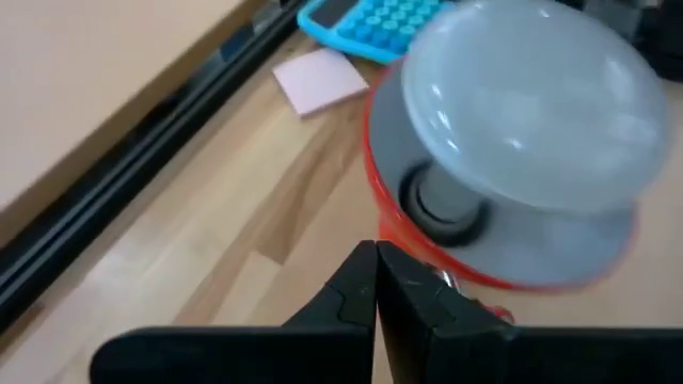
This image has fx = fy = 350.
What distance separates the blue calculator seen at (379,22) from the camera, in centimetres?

35.5

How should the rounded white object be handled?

Touch it gently and avoid squeezing or knocking it, as it may be fragile.

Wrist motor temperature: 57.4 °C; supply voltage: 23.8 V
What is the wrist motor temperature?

57.4 °C

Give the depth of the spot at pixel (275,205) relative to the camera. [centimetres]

28.8

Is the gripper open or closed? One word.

Closed

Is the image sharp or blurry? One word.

Blurry

